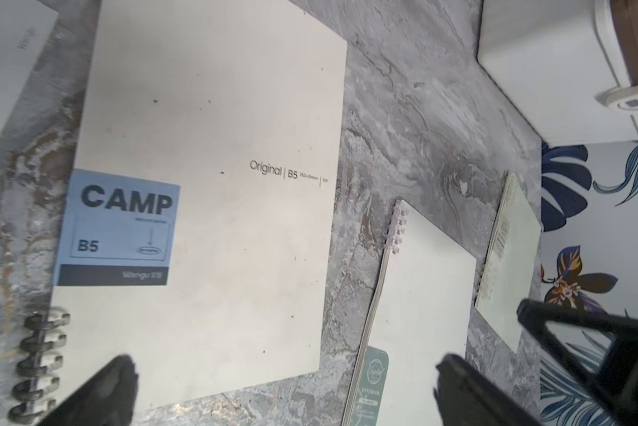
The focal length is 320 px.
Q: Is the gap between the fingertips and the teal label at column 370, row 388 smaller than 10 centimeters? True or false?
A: false
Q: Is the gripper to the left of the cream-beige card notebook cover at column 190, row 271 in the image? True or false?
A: false
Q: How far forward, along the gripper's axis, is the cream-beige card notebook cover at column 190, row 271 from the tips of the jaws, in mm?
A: 95
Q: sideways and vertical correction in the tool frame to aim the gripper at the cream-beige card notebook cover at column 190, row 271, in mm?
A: left by 63, down by 42
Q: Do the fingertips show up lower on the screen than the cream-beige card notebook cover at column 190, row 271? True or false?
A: true
